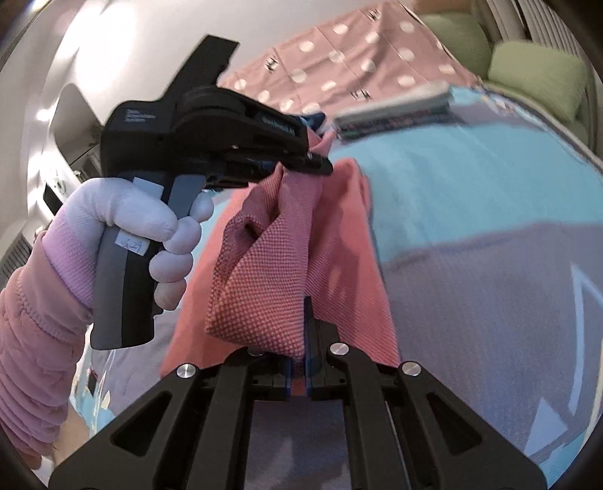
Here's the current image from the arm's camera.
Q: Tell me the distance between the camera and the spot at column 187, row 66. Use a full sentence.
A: The camera sees the spot at column 187, row 66 at a depth of 9.5cm.
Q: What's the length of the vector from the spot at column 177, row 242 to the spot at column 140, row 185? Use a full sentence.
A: The real-world distance between the spot at column 177, row 242 and the spot at column 140, row 185 is approximately 3.9cm.
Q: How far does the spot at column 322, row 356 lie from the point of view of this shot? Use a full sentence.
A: From where the picture was taken, the spot at column 322, row 356 is about 7.9cm away.
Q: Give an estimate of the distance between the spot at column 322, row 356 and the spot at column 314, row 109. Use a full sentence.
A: Between the spot at column 322, row 356 and the spot at column 314, row 109, the distance is 87.6cm.
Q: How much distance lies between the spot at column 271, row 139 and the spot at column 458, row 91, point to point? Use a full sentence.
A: In the real scene, the spot at column 271, row 139 and the spot at column 458, row 91 are separated by 66.3cm, point to point.
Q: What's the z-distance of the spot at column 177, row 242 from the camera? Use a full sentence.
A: In camera coordinates, the spot at column 177, row 242 has a depth of 11.2cm.
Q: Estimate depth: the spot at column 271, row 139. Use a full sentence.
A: Seen from the camera, the spot at column 271, row 139 lies at a depth of 11.8cm.
